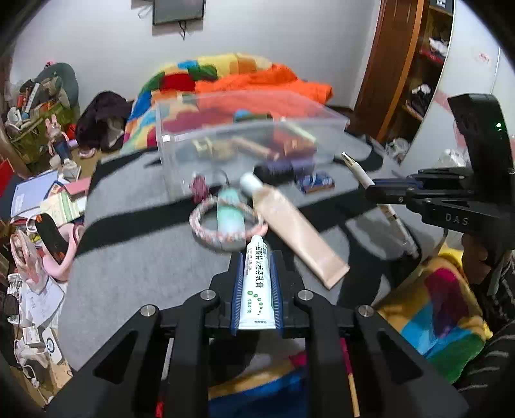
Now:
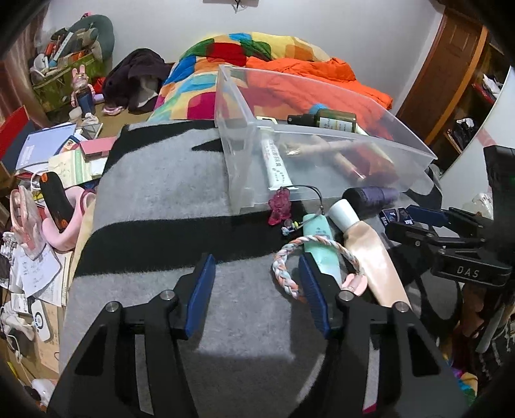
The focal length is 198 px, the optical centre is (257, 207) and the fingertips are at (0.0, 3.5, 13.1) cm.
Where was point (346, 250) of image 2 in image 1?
[246, 207]
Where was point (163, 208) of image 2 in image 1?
[126, 206]
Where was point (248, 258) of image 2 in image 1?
[179, 224]
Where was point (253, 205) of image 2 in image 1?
[184, 194]
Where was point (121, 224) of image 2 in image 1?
[101, 220]
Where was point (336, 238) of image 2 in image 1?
[246, 202]
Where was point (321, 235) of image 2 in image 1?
[226, 199]
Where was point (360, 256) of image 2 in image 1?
[264, 211]
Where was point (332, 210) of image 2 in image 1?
[240, 183]
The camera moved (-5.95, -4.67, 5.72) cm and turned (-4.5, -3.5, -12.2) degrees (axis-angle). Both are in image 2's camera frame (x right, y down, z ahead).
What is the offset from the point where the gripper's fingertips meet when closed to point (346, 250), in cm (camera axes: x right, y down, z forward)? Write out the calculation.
In image 1: (246, 207)
Lens distortion: too large to triangulate
Estimated depth ≈ 12.9 cm
Right of the camera ≈ 6.3 cm
Down from the camera ≈ 3.1 cm
Offset = (right, down, depth) − fingertips = (6.3, 3.1, 12.9) − (0.0, 3.5, 13.1) = (6.3, -0.4, -0.2) cm
If I closed now, would that point be between the fingertips? no
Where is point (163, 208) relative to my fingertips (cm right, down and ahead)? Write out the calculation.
In image 1: (126, 206)
Lens distortion: too large to triangulate
Estimated depth ≈ 13.5 cm
Right of the camera ≈ -7.0 cm
Down from the camera ≈ 0.1 cm
Offset = (right, down, depth) − fingertips = (-7.0, 0.1, 13.5) − (0.0, 3.5, 13.1) = (-7.0, -3.4, 0.4) cm
If I closed now, would that point be between the fingertips? no
